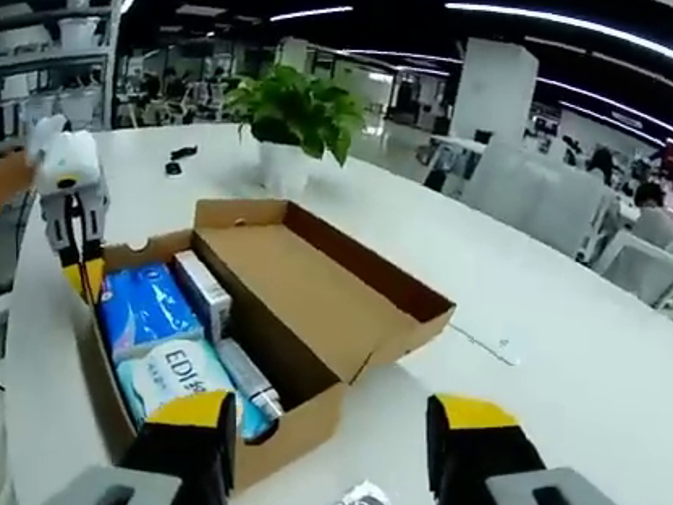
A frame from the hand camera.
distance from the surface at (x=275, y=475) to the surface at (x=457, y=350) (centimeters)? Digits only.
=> 29.3
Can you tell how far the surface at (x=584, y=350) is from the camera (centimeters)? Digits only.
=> 46.4
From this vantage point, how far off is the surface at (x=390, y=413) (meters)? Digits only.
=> 0.327
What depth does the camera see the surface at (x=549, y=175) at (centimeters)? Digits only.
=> 92.3
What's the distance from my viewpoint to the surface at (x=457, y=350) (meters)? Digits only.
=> 0.433
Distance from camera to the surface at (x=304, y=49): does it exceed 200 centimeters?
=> Yep
